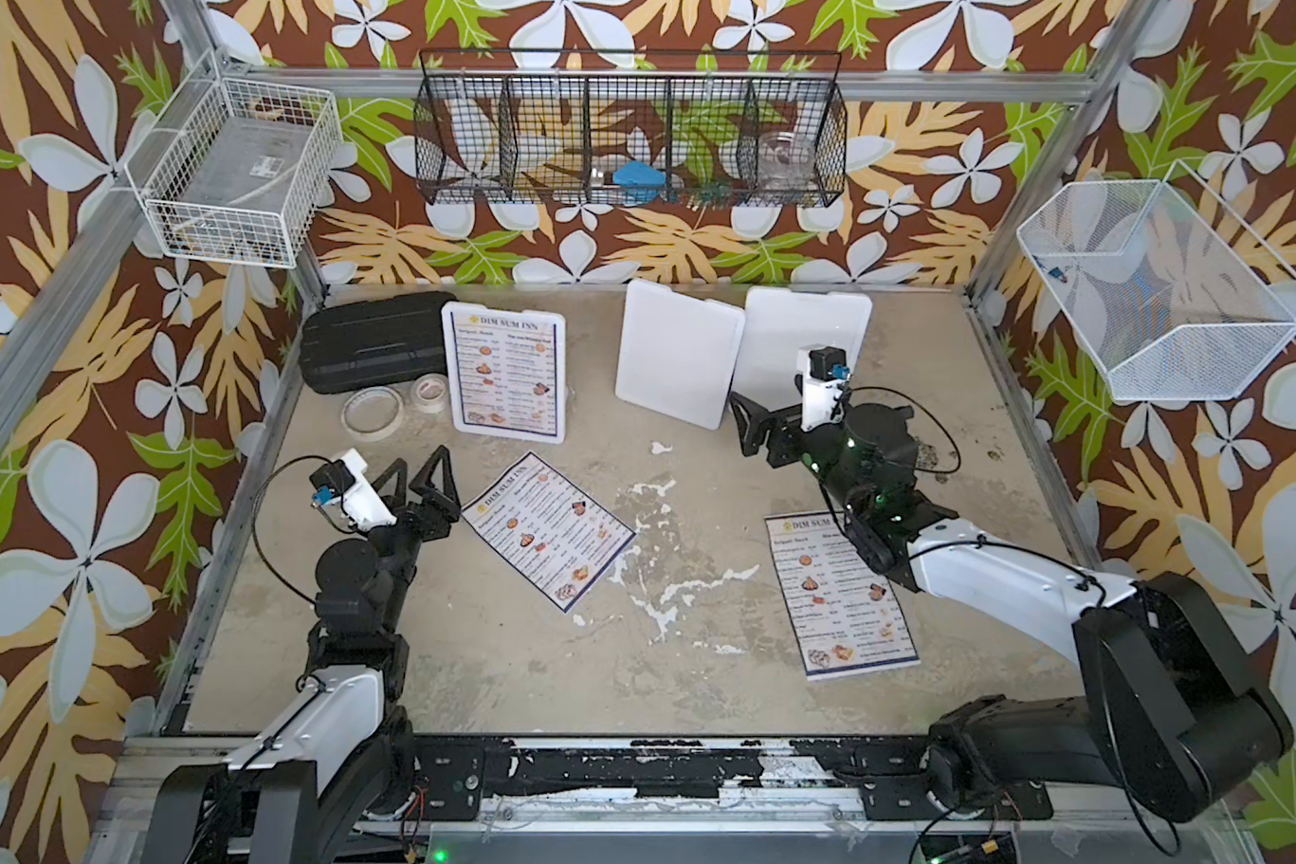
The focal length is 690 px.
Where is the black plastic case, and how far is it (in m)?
(348, 345), 1.068 m
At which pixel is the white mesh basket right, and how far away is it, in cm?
(1166, 293), 84.1 cm
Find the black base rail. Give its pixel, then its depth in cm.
(443, 779), 75.1 cm
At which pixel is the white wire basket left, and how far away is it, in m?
(234, 170), 0.863 m
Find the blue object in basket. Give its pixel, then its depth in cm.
(639, 181), 95.8 cm
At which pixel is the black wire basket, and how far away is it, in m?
(538, 125), 1.011 m
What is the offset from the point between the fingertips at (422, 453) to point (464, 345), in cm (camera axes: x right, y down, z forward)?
2.3, -13.1, 12.5
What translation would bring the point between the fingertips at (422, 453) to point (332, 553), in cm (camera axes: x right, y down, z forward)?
-3.5, 6.8, -18.0
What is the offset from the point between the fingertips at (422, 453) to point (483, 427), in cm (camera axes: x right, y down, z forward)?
3.7, -1.2, 20.0
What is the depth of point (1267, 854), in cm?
71.7
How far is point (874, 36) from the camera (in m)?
0.919
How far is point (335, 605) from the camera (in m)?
0.621
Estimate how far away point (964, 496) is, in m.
0.984
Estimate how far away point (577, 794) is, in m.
0.755
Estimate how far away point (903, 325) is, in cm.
119.3
